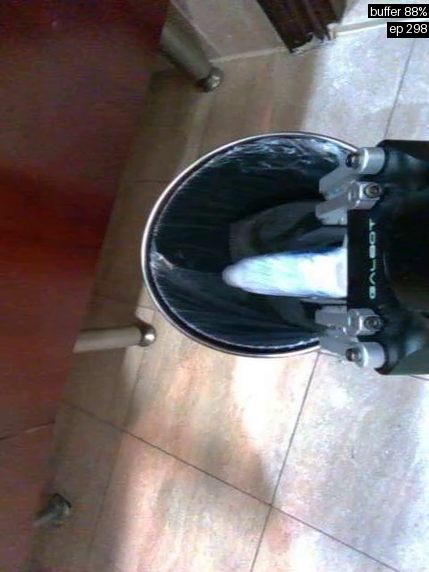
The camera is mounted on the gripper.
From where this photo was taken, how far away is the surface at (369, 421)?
Around 49.9 cm.
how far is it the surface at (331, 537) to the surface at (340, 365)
The distance is about 29.7 cm.
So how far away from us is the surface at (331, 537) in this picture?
Depth: 50.8 cm.
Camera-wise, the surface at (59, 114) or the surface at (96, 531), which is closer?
Should be the surface at (59, 114).
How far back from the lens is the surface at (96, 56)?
42.5 cm.
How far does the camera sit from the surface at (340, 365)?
Depth: 52.4 cm.
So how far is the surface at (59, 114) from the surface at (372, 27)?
approx 46.5 cm
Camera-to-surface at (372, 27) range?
Roughly 53.7 cm.
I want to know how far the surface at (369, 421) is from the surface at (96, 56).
Somewhere around 65.9 cm.
